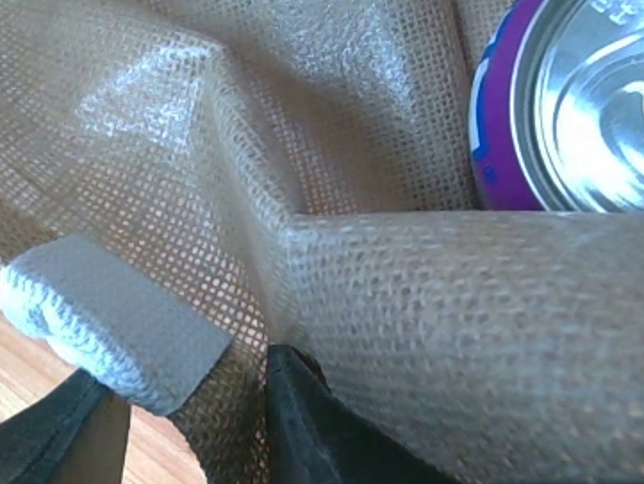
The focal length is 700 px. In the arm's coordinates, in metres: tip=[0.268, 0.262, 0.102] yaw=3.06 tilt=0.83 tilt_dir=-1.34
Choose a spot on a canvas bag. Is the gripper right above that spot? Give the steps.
Canvas bag: pixel (189, 61)
Going straight down, the gripper lands at: (197, 361)
Gap right in the picture ≈ -0.005 m
Gap up in the picture ≈ 0.066 m
Picture right, in the arm's axes = (cos(yaw), sin(yaw)) = (cos(3.06), sin(3.06)) = (-0.997, 0.082)
Picture up, in the arm's axes = (-sin(yaw), cos(yaw)) = (-0.082, -0.997)
Move = gap right · picture right + gap up · picture up = -0.005 · (-0.997, 0.082) + 0.066 · (-0.082, -0.997) = (0.000, -0.066) m
New position = tip + move = (0.268, 0.262) + (0.000, -0.066) = (0.268, 0.196) m
Distance to move = √(0.000² + (-0.066)²) = 0.066 m
Lined up (within 0.02 m)? 0.066 ≥ 0.02, so no
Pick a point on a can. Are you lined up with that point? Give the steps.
Can: pixel (637, 81)
Going straight down, the gripper lands at: (197, 361)
Gap right in the picture ≈ 0.077 m
Gap up in the picture ≈ 0.051 m
Picture right, in the arm's axes = (cos(yaw), sin(yaw)) = (cos(3.06), sin(3.06)) = (-0.997, 0.082)
Picture up, in the arm's axes = (-sin(yaw), cos(yaw)) = (-0.082, -0.997)
Move = gap right · picture right + gap up · picture up = 0.077 · (-0.997, 0.082) + 0.051 · (-0.082, -0.997) = (-0.081, -0.045) m
New position = tip + move = (0.268, 0.262) + (-0.081, -0.045) = (0.187, 0.217) m
Distance to move = √((-0.081)² + (-0.045)²) = 0.093 m
Lined up (within 0.02 m)? 0.093 ≥ 0.02, so no
